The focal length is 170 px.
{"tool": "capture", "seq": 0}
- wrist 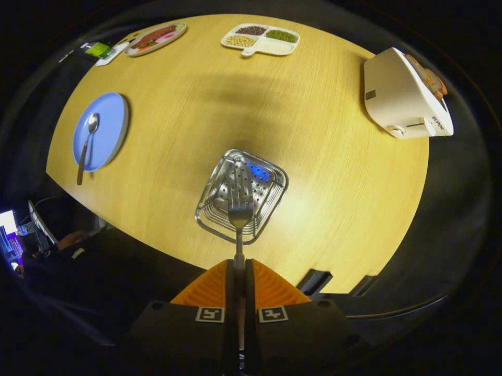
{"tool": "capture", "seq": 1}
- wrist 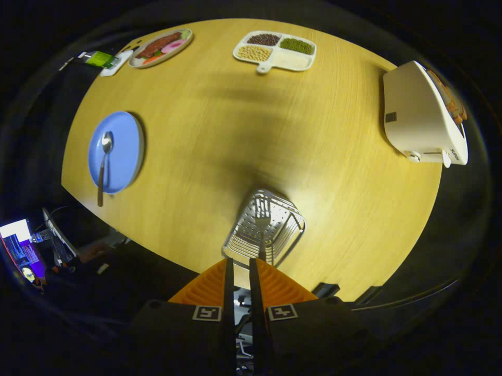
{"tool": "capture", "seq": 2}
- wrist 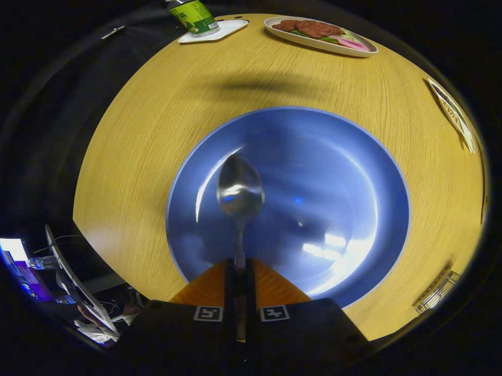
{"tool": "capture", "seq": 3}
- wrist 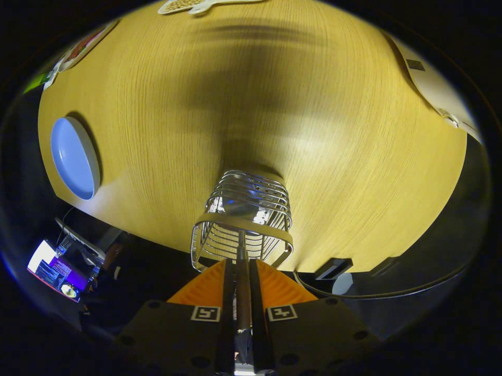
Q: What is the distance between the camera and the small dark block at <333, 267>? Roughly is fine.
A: The depth is 11 in.
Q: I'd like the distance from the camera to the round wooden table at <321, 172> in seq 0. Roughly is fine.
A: 11 in.
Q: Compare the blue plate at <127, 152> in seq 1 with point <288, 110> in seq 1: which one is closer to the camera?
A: The closer one is point <288, 110> in seq 1.
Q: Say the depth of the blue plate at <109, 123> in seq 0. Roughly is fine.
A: 10 in.
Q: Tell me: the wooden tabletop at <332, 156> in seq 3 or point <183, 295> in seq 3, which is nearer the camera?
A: Point <183, 295> in seq 3.
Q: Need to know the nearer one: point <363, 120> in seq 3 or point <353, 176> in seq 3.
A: Point <363, 120> in seq 3 sits closer.
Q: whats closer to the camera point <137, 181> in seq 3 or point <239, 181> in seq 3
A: Closer: point <239, 181> in seq 3
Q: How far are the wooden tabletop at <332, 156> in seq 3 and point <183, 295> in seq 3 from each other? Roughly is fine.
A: I'd say 8 in.
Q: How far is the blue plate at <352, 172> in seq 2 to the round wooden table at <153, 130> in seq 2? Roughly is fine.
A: About 9 in, straight-line.
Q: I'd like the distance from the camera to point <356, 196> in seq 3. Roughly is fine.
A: The camera is 8 in from point <356, 196> in seq 3.
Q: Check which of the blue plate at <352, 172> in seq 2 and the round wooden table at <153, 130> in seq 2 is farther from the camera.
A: That's the round wooden table.
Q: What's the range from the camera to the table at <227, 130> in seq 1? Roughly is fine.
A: About 11 in from the camera.
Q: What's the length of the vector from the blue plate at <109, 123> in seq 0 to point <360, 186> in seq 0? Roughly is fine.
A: It comes to 21 in.
